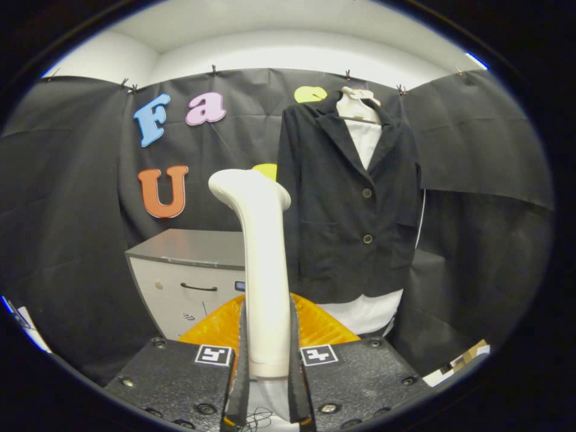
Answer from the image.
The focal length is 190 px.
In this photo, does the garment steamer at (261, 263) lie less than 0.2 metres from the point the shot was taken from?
yes

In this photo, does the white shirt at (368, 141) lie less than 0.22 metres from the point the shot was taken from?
no

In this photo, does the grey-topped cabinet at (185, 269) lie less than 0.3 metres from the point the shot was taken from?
no

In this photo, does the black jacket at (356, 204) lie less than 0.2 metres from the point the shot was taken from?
no

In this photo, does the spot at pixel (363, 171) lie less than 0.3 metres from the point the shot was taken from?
no

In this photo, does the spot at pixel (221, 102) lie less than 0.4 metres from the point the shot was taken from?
no

